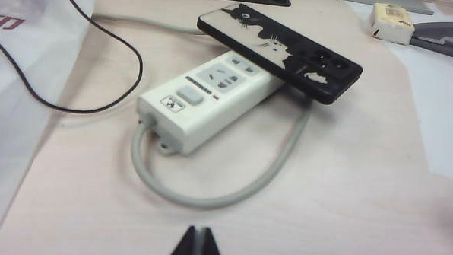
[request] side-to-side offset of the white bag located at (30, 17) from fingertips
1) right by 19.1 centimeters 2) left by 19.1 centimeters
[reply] 2) left by 19.1 centimeters
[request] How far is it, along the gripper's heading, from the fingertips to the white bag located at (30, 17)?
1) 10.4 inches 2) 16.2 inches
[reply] 1) 10.4 inches
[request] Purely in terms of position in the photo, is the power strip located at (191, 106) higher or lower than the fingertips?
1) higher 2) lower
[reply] 1) higher
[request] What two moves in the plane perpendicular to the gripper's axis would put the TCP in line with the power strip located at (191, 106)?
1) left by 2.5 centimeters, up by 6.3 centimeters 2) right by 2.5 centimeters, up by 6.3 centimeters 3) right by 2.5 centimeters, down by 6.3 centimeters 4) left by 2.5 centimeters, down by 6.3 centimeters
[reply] 4) left by 2.5 centimeters, down by 6.3 centimeters
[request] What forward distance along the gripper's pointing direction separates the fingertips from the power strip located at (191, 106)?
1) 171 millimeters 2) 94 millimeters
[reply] 1) 171 millimeters
